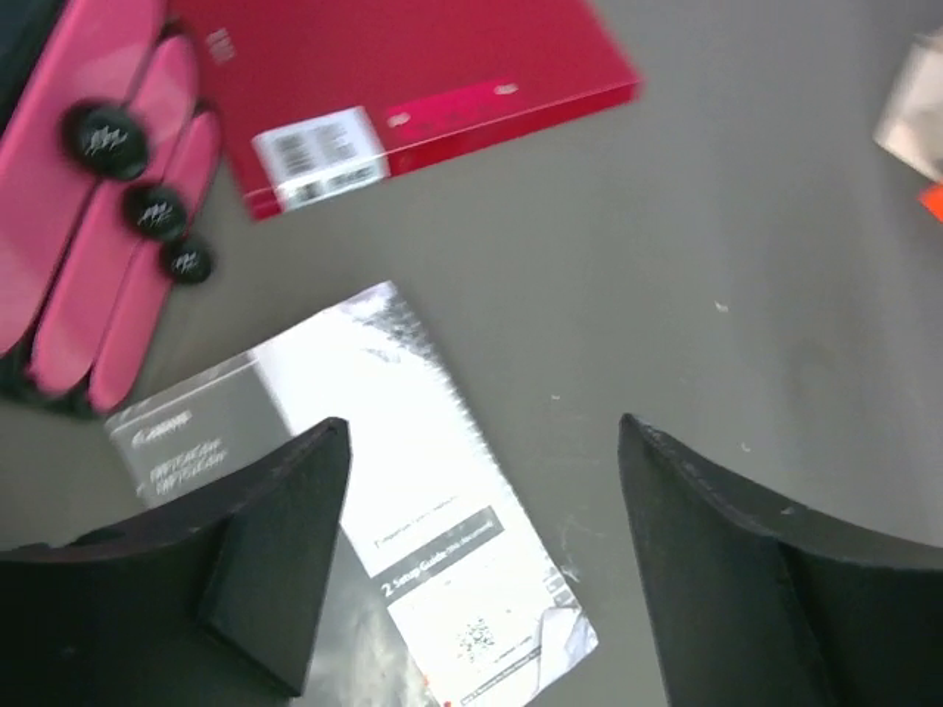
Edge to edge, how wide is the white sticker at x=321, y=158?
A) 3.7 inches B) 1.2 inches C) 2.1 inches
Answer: C
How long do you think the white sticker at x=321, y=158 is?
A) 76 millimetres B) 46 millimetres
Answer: A
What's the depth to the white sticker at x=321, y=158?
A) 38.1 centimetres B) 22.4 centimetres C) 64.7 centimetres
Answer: A
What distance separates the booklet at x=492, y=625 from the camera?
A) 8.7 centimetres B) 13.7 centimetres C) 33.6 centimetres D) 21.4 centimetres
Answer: C
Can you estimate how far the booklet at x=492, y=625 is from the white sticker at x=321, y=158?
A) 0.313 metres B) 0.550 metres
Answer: A
